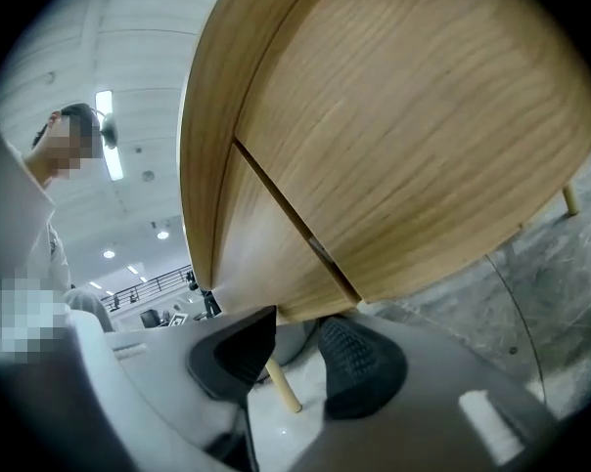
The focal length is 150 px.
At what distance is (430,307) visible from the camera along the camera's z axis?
0.333 m

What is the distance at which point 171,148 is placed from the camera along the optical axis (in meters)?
1.674

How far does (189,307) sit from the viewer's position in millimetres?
1099

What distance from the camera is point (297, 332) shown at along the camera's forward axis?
0.617 m

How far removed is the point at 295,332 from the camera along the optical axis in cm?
60.8

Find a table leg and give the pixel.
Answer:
(284, 385)

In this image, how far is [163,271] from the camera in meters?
5.680
